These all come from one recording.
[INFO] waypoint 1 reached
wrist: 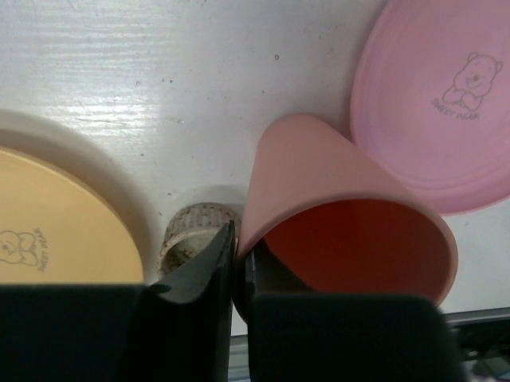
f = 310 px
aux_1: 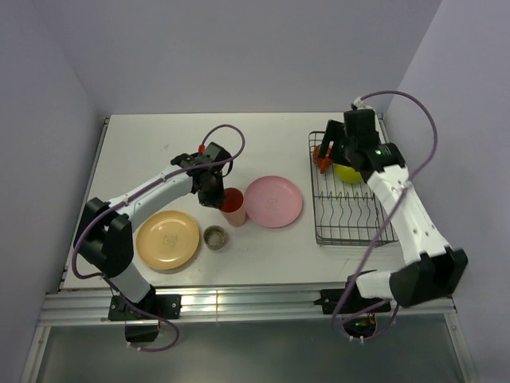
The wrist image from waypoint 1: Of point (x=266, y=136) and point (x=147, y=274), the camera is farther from point (x=147, y=274).
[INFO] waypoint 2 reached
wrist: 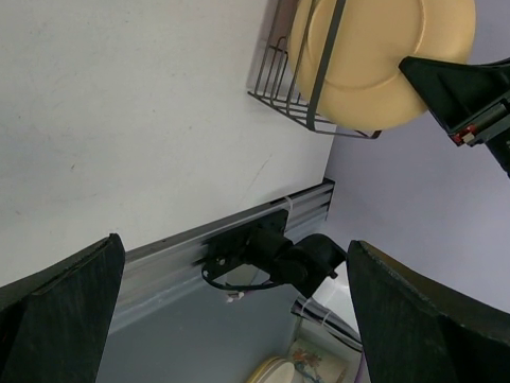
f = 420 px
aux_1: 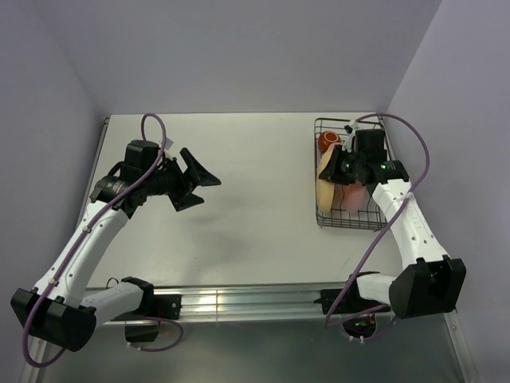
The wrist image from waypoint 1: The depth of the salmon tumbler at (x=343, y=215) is 19 cm.
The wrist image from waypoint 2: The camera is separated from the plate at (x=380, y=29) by 42 cm.
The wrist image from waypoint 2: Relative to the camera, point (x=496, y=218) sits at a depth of 72 cm.
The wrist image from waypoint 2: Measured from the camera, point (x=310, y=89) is 47 cm away.
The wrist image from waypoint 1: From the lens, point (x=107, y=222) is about 22 cm away.
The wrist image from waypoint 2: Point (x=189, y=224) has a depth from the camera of 54 cm.
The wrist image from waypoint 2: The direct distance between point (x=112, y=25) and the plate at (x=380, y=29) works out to 26 cm.
